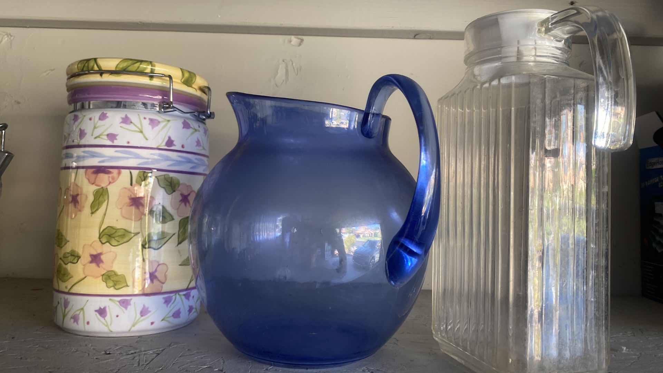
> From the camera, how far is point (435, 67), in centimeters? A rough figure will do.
86 cm
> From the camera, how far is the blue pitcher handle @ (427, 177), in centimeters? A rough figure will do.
50 cm
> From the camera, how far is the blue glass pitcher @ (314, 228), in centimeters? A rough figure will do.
51 cm
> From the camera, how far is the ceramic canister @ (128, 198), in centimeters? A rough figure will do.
63 cm
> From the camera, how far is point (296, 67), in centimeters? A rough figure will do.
85 cm
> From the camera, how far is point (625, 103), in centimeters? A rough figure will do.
48 cm
